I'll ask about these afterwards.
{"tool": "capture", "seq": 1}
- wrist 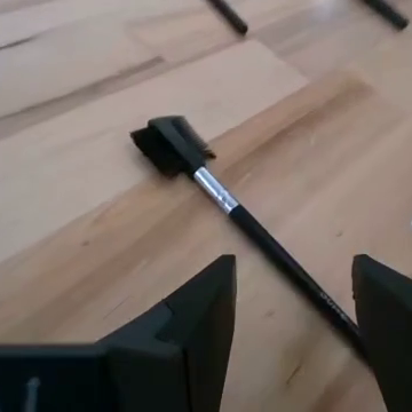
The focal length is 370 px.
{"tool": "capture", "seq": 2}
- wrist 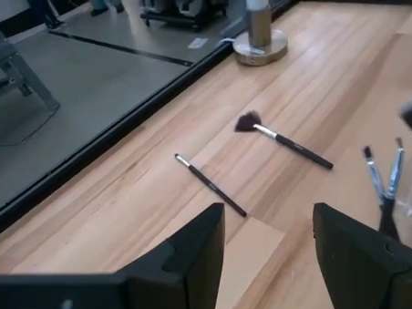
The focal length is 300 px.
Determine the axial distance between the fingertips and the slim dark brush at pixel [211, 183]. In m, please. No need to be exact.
0.22
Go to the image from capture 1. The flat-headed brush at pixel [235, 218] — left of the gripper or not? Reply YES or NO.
YES
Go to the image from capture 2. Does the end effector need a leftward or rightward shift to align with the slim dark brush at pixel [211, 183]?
left
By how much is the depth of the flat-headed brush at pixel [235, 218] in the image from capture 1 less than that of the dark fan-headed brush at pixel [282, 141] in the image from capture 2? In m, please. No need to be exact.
0.23
